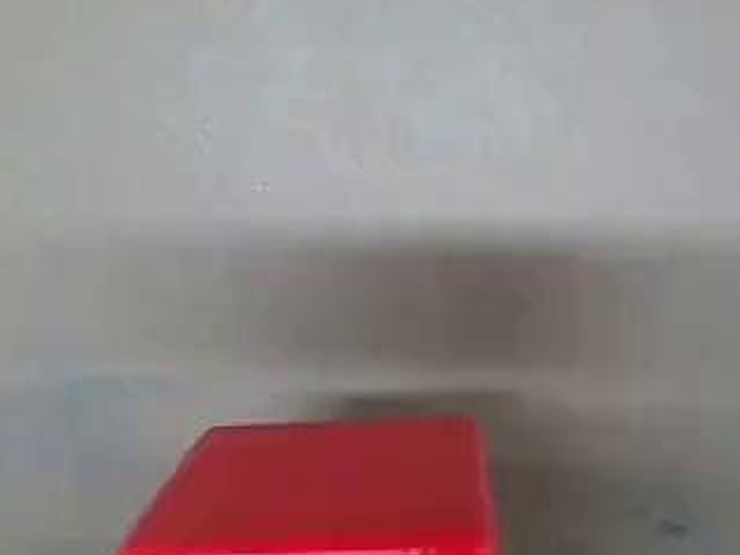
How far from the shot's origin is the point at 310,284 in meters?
0.221

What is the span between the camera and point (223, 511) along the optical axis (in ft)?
0.397

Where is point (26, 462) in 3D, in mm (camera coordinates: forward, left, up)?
(230, 87, -47)

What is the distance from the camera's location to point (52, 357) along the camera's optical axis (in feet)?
0.748

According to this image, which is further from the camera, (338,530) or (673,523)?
(673,523)

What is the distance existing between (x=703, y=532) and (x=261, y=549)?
0.147m

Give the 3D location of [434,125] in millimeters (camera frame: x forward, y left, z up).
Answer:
(216, -15, 35)

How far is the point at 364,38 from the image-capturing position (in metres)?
0.216

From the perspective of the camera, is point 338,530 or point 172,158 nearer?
point 338,530

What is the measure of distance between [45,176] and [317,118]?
68 mm

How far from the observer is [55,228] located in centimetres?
22.6

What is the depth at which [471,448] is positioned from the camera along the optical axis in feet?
0.464

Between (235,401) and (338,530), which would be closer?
(338,530)

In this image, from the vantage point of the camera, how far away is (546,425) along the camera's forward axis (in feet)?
0.714

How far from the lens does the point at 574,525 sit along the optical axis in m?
0.219

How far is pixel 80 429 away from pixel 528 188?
0.126 metres

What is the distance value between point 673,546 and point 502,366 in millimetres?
63

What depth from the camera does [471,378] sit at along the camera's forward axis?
219 mm

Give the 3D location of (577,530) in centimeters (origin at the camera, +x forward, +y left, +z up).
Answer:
(21.9, -5.2, -6.3)

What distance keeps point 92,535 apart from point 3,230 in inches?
3.13

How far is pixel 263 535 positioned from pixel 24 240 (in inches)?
5.56
